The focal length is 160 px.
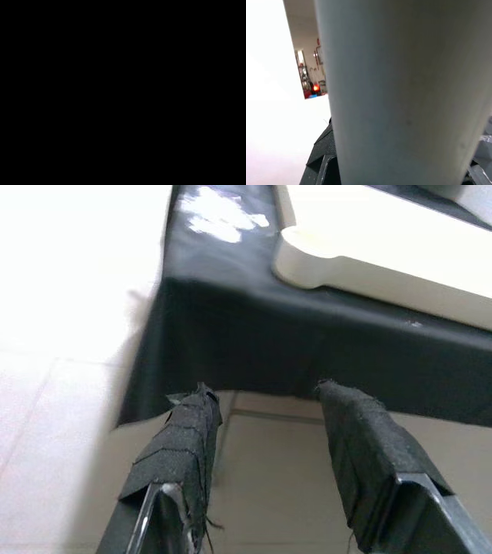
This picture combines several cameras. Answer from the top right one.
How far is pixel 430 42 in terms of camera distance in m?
0.04

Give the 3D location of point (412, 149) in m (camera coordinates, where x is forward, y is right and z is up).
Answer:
(0.055, 0.015, -0.019)

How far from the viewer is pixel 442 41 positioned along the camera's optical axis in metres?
0.04

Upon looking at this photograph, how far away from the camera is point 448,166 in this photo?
2.34 inches

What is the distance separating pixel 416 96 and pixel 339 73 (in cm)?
2.5

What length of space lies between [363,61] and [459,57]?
0.03 meters

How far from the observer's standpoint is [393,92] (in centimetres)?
4.9

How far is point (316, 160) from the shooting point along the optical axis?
0.07 m

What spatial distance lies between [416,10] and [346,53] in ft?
0.07

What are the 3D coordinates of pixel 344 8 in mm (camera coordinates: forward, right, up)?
(45, -7, 24)

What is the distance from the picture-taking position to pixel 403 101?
49mm

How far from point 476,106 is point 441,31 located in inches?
1.08

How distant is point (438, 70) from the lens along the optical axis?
0.150ft

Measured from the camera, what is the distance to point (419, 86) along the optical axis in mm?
47

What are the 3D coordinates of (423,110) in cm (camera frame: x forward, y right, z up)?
(4.9, 1.7, -0.6)

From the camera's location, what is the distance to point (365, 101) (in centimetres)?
5.1

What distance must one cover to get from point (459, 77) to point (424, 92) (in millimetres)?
11
